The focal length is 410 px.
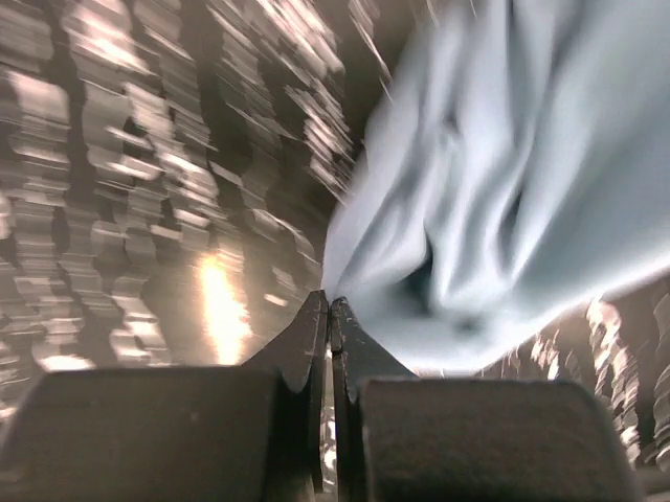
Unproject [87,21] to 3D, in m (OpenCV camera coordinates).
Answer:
(-0.165, -0.155, 0.267)

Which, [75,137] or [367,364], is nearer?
[367,364]

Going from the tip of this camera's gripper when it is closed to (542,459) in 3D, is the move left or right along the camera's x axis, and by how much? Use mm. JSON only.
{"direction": "right", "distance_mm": 17}

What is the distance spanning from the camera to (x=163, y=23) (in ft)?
0.885

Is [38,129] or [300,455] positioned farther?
[38,129]

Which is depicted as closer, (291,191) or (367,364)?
(367,364)

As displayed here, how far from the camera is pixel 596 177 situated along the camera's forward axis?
0.284 m

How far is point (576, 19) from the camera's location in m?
0.272

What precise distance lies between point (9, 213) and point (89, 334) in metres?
0.098

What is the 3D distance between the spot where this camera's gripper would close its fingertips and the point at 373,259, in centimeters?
13.0

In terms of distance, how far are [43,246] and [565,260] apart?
0.367m

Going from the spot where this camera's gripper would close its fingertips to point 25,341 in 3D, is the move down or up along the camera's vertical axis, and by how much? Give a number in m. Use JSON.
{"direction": "down", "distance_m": 0.042}

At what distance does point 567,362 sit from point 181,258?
30.1 cm

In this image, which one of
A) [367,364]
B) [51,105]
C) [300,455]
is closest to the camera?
[300,455]

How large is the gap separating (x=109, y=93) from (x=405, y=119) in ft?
0.661

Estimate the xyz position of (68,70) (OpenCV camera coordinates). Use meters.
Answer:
(-0.179, -0.123, 0.270)

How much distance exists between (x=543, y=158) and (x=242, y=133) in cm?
21.1

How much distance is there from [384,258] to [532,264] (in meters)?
0.109

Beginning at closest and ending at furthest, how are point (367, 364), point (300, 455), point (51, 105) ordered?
point (300, 455)
point (367, 364)
point (51, 105)

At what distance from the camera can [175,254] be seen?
287 millimetres

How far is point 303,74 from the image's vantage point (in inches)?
10.97

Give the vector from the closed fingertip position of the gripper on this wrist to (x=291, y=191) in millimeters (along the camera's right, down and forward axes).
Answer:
(-30, -64, 138)

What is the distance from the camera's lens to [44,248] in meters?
0.281

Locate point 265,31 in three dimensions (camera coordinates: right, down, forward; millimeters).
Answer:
(-48, -151, 274)

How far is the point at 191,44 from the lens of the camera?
272mm

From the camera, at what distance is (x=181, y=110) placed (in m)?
0.277

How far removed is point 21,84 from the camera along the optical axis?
0.882ft
